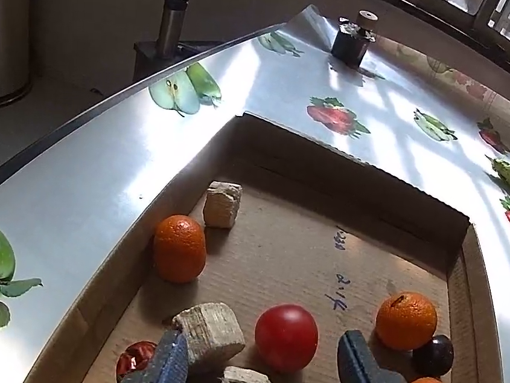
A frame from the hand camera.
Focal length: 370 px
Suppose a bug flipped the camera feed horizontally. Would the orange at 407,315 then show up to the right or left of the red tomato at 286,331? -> Left
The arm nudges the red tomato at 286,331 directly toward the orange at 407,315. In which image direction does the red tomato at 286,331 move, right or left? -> Right
